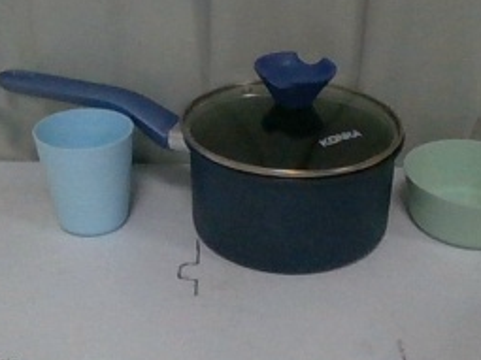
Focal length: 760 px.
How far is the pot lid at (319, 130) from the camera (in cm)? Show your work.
Real size: about 16.4 cm
Endpoints: (183, 127), (402, 133)
Apparent size = sqrt((402 - 183)^2 + (133 - 127)^2) = 219 px
Distance from the camera = focal length * real size / apparent size = 760 * 16.4 / 219 = 56.9 cm
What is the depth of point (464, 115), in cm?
66.1
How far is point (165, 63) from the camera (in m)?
0.635
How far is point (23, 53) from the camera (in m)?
0.632
